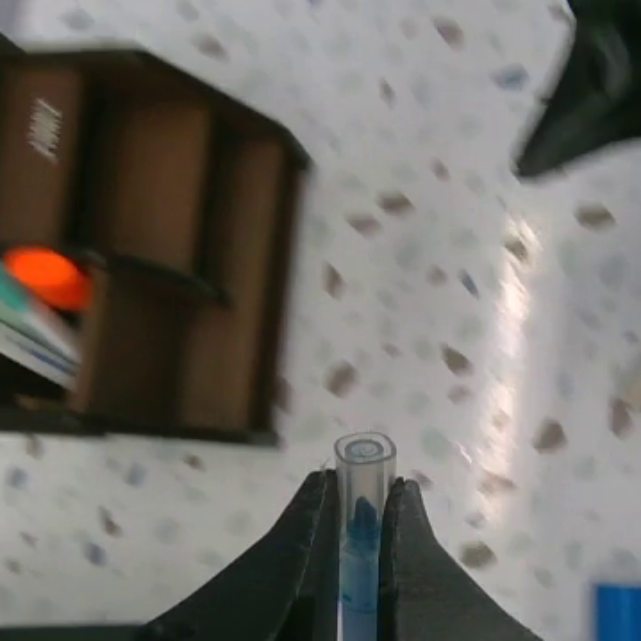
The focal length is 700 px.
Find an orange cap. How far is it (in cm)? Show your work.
Pixel: (47, 272)
Endpoints: (35, 293), (66, 258)
Size in the image = sqrt((66 - 35)^2 + (293 - 258)^2) = 47 px
Real size ≈ 2.1 cm
Distance = focal length * real size / size in the image = 700 * 2.1 / 47 = 31.3 cm
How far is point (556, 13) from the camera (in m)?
0.422
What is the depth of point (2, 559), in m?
0.461
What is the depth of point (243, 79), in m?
0.469
